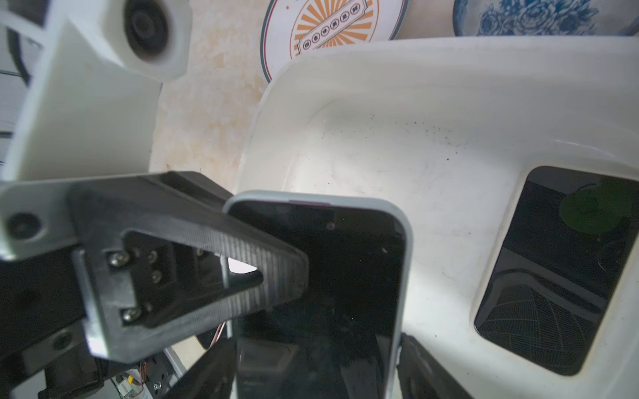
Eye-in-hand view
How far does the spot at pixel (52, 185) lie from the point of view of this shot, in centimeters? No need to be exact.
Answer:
Estimated at 7 cm.
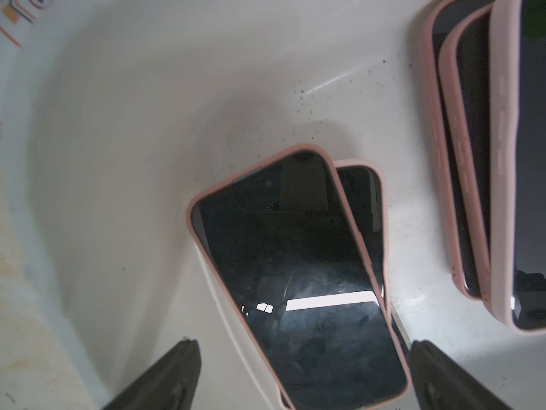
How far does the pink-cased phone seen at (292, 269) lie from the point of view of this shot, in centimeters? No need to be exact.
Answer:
Estimated at 11 cm.
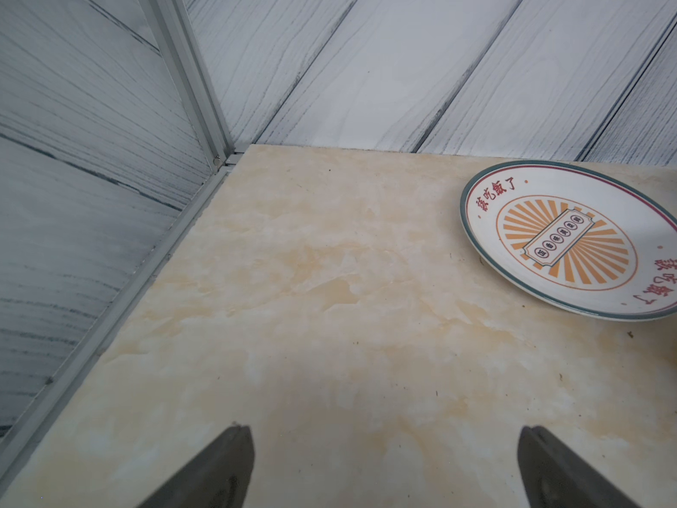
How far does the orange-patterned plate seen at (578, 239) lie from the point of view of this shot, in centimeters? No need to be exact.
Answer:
Estimated at 24 cm.
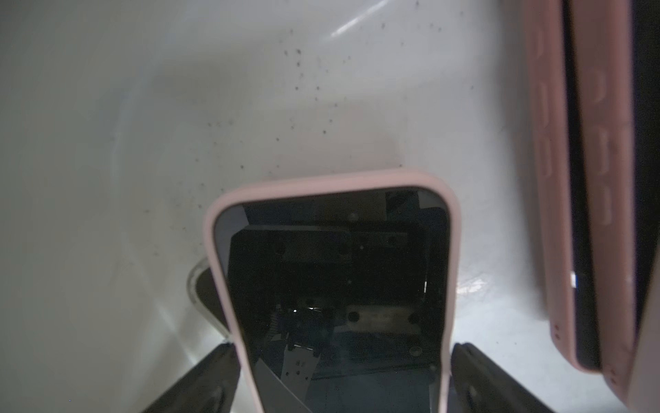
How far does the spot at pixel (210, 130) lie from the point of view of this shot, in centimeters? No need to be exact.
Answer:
Estimated at 8 cm.
